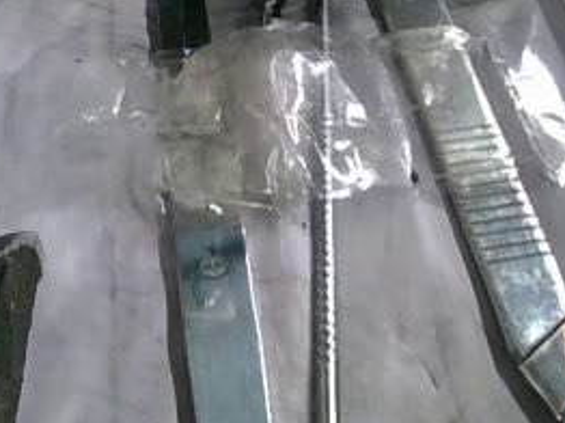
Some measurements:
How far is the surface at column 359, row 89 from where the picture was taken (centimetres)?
12cm
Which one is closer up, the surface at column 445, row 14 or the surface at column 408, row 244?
the surface at column 408, row 244
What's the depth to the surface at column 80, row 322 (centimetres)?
10cm
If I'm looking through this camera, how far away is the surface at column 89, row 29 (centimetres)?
13cm
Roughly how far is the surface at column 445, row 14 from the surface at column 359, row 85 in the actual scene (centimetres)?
2cm
